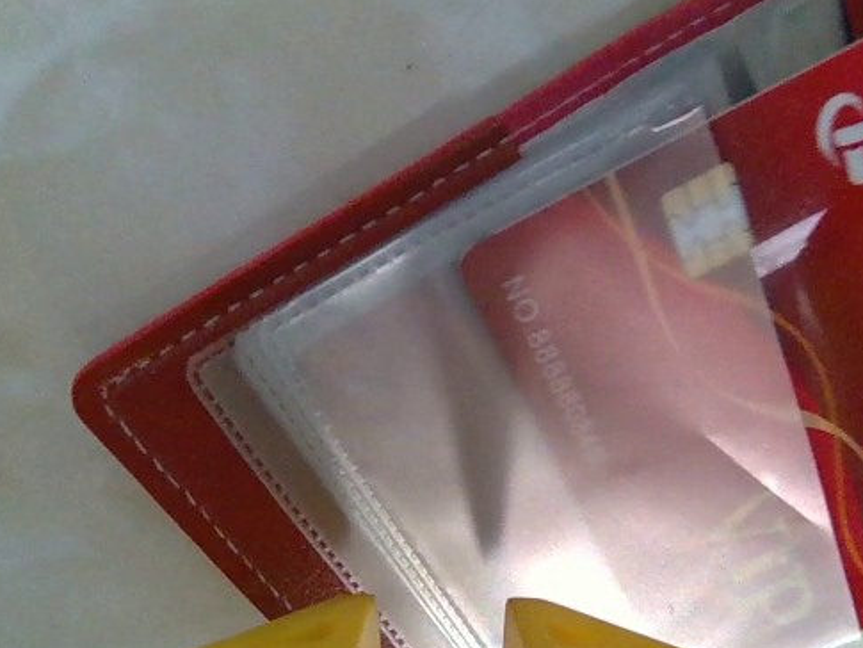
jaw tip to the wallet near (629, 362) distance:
4 cm.
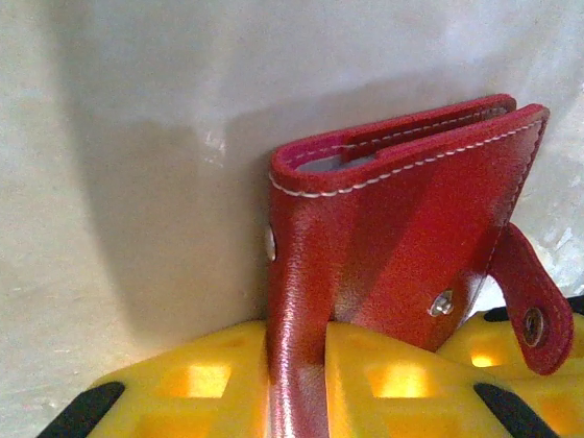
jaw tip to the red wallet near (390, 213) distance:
4 cm.
